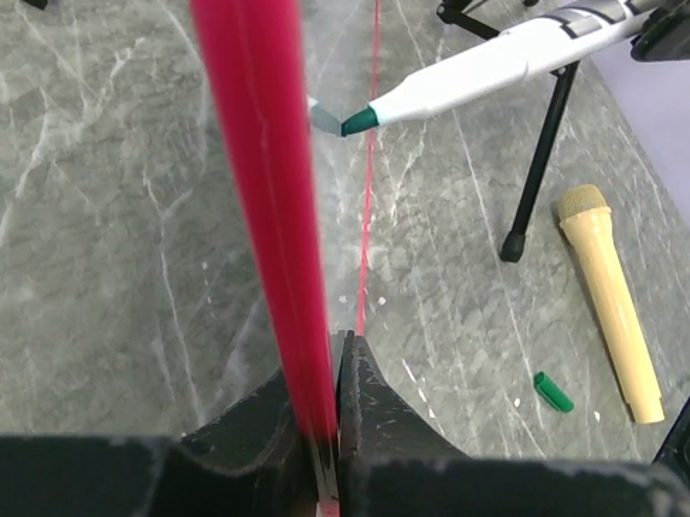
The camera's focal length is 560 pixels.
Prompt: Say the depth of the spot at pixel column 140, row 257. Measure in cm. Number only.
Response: 30.2

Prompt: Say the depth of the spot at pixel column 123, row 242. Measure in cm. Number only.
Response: 30.0

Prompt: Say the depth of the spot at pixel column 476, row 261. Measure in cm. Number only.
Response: 46.6

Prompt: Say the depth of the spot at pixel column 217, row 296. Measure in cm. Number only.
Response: 31.8

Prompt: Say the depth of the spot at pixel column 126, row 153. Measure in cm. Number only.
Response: 32.1

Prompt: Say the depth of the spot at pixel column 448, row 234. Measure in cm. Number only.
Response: 45.8

